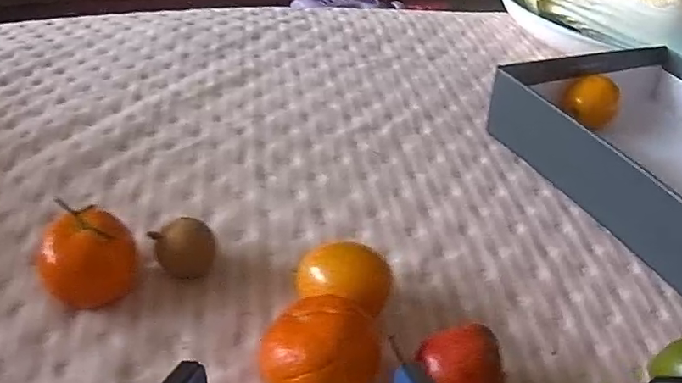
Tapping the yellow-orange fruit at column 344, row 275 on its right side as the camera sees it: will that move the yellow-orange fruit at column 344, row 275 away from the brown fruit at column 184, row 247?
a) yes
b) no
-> b) no
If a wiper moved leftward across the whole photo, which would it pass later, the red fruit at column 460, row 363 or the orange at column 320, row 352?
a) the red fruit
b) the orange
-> b) the orange
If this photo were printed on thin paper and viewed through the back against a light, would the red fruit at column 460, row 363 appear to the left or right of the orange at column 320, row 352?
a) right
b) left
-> b) left
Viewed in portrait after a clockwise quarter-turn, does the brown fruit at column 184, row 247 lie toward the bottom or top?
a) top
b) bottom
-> a) top
